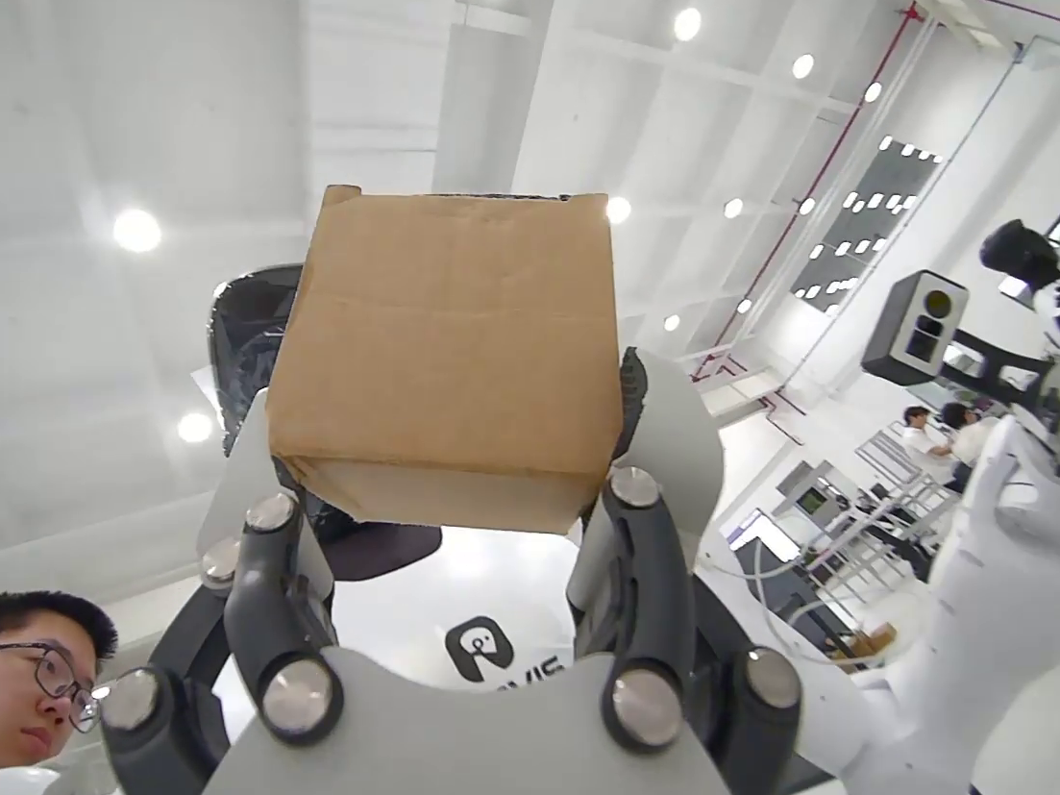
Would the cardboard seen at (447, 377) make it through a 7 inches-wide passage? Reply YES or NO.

YES

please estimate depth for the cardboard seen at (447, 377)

~4.2 inches

